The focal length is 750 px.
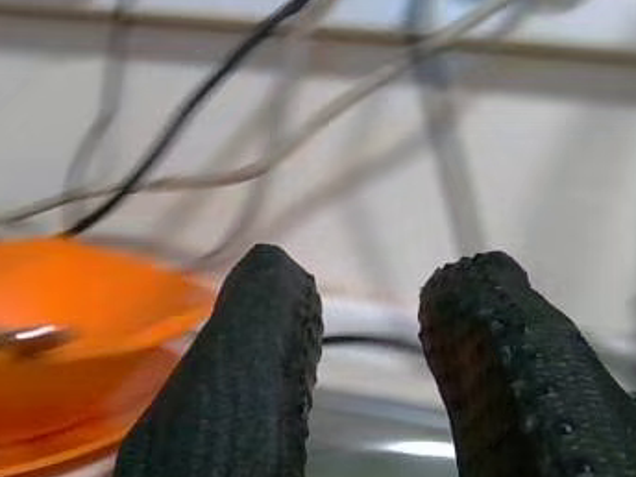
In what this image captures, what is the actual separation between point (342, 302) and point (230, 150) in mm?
124

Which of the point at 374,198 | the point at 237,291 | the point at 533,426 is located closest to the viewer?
the point at 533,426

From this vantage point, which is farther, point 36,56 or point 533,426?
point 36,56

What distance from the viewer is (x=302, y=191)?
0.475m

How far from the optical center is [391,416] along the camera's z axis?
0.386 meters

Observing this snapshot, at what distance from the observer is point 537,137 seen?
0.437m

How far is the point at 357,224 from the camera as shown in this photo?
473 mm

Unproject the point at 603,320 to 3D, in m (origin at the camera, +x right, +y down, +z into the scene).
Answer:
(0.173, 0.050, 0.444)

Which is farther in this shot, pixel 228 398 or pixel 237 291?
pixel 237 291

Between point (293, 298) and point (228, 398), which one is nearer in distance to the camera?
point (228, 398)

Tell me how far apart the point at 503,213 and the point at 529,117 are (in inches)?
2.36

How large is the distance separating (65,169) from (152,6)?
128mm

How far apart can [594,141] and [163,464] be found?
1.357 ft

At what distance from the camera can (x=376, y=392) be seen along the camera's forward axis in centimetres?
41.5

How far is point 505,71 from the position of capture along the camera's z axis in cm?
43.3

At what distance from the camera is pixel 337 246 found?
1.570 feet

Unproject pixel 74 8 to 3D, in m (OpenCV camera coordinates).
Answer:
(-0.157, -0.148, 0.472)

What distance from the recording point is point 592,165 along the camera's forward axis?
43.3 centimetres

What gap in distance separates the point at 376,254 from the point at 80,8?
247mm

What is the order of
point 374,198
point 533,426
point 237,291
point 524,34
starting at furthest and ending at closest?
1. point 374,198
2. point 524,34
3. point 237,291
4. point 533,426

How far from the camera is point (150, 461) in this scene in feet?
0.214

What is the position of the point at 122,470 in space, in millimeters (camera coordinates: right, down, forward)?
(-17, 21, 66)

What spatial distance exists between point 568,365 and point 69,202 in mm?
452
